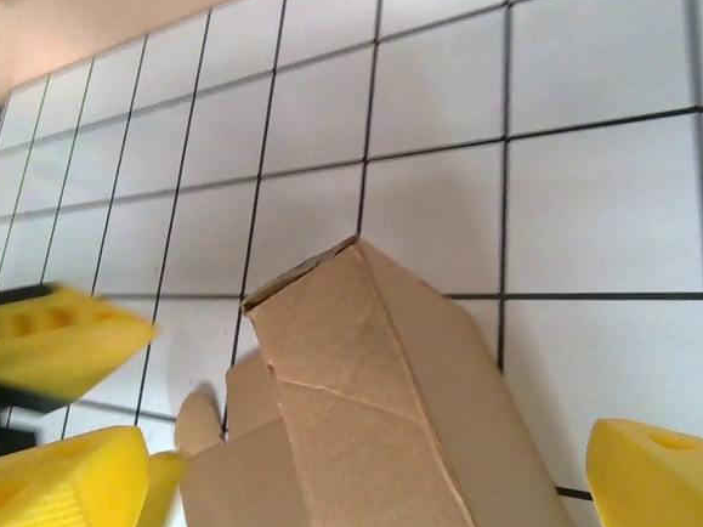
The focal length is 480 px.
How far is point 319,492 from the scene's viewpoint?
14.0 centimetres

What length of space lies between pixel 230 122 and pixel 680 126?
342 mm

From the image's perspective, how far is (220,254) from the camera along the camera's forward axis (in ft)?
1.312

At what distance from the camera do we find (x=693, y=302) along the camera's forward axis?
23.1cm

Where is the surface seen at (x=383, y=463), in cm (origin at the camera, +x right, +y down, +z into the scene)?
(0.9, 5.6, 13.2)

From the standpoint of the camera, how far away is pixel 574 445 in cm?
24.0

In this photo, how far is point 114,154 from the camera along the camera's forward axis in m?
0.516

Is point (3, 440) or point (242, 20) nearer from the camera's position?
point (3, 440)

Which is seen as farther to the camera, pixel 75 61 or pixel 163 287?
pixel 75 61

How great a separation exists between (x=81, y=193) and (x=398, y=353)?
512 millimetres

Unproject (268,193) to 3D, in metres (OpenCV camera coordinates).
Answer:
(-0.067, -0.056, 0.389)

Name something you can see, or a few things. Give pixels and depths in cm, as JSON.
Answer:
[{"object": "box", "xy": [367, 426], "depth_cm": 13.7}]

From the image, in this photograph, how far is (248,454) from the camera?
33.5cm

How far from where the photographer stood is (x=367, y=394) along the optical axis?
0.140 metres

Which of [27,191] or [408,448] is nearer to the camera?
[408,448]

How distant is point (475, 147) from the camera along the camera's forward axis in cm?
30.9

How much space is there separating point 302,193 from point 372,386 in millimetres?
252

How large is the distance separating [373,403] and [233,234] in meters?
0.286
